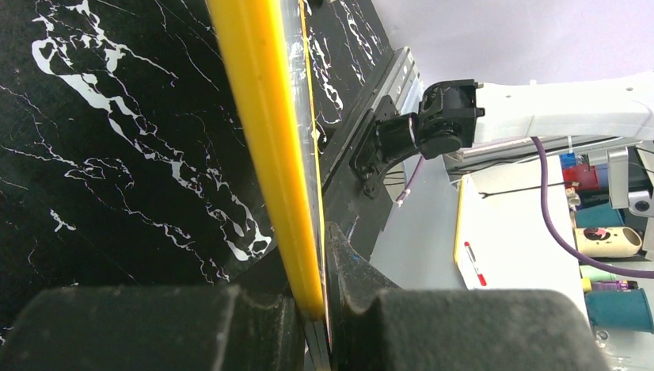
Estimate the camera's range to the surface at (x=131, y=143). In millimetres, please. approx. 229mm
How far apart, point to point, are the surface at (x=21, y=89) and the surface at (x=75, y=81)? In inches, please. approx. 1.1in
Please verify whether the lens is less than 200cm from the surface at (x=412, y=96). yes
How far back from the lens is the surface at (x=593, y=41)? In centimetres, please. approx. 60.0cm
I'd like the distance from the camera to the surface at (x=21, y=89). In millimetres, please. approx. 185mm
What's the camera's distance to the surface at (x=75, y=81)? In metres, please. approx. 0.208m
